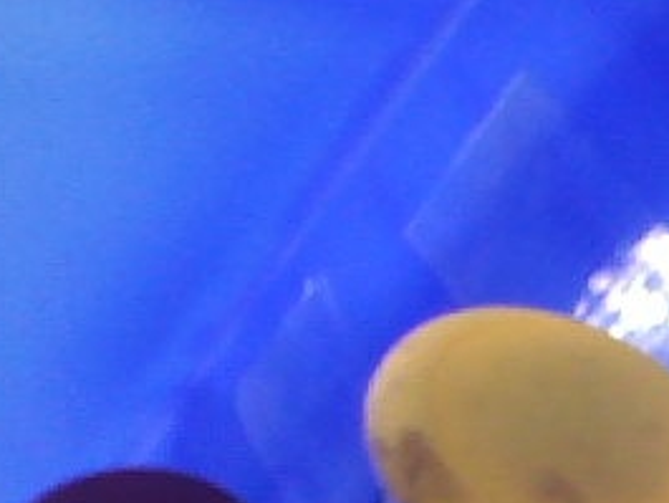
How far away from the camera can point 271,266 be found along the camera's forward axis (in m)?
0.200

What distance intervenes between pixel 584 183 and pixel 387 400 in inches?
2.15

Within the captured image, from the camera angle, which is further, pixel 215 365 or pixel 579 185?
pixel 215 365

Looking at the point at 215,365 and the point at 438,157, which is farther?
the point at 215,365

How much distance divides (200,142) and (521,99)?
45 millimetres

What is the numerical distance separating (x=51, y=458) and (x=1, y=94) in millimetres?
89

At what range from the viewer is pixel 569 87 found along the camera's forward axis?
167mm

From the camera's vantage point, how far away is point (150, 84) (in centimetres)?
15.4

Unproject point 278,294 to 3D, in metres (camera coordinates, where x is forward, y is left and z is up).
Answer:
(0.204, 0.009, -0.007)

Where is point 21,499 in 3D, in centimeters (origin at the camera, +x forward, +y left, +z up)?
(21.9, 5.5, -4.4)

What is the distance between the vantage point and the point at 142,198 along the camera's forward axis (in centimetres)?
17.0

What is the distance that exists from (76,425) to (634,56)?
0.110 metres

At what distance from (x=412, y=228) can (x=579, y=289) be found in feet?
0.098

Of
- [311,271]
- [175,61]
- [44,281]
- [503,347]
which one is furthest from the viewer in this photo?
[311,271]

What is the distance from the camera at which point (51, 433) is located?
0.206 metres

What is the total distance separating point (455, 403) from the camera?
126 mm

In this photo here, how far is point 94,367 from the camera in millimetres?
198

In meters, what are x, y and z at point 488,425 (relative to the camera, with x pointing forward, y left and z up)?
(0.124, -0.015, -0.017)

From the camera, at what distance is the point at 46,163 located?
0.510 ft

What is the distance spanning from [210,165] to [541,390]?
0.065 m

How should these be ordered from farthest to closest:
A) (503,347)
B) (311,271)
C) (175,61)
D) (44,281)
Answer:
(311,271), (44,281), (175,61), (503,347)

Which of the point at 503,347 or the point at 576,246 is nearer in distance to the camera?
the point at 503,347

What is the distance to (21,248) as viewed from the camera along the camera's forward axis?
0.166 m
